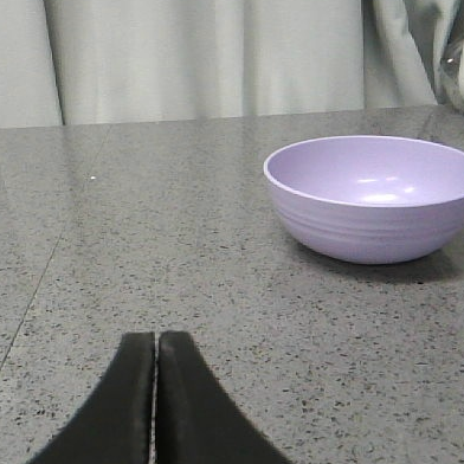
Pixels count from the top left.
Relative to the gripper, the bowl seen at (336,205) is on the right.
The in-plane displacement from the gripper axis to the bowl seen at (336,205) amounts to 10.9cm right and 4.2cm down.
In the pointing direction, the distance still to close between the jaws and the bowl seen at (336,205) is 22.7cm.
